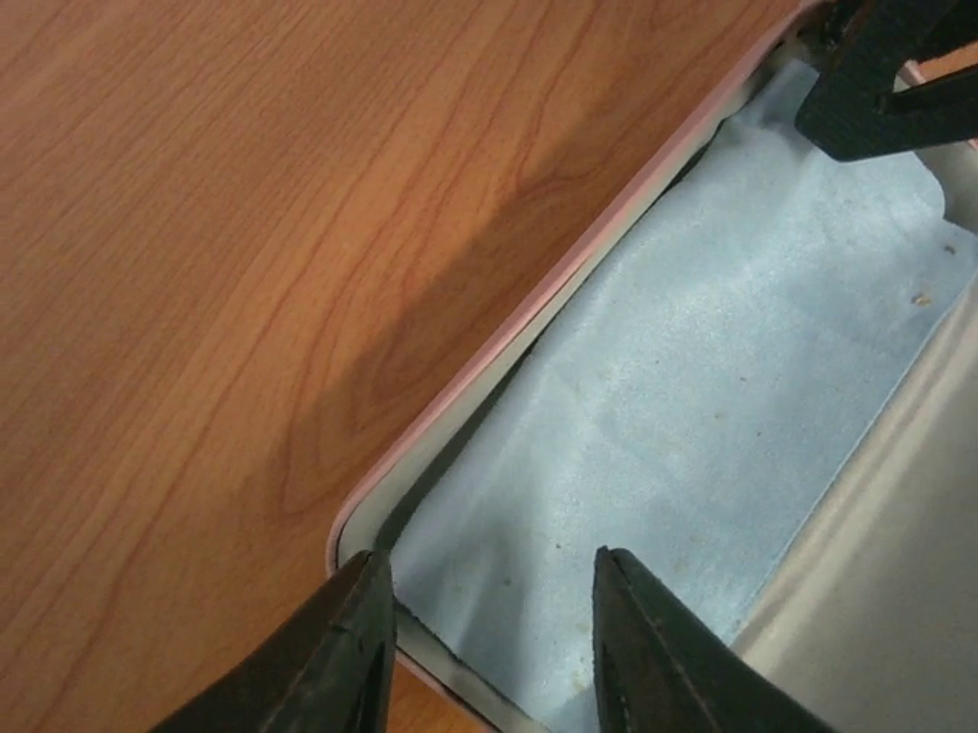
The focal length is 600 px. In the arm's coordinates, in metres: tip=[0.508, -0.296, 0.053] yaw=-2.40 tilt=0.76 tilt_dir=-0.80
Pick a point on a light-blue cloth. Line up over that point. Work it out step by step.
Light-blue cloth: at (683, 413)
Going straight down, the gripper lands at: (495, 585)
Offset right in the image: about 0.040 m
Offset up in the image: about 0.033 m
Image right, in the arm's axes = (cos(yaw), sin(yaw)) = (cos(-2.40), sin(-2.40)) = (-0.737, -0.675)
Image up, in the arm's axes = (-sin(yaw), cos(yaw)) = (0.675, -0.737)
Move = offset right * image right + offset up * image up = 0.040 * (-0.737, -0.675) + 0.033 * (0.675, -0.737) = (-0.007, -0.051) m
Target = tip + move = (0.508, -0.296) + (-0.007, -0.051) = (0.501, -0.347) m
Length of the move = sqrt((-0.007)^2 + (-0.051)^2) = 0.051 m
Already lined up (within 0.02 m)? 0.051 >= 0.02, so no
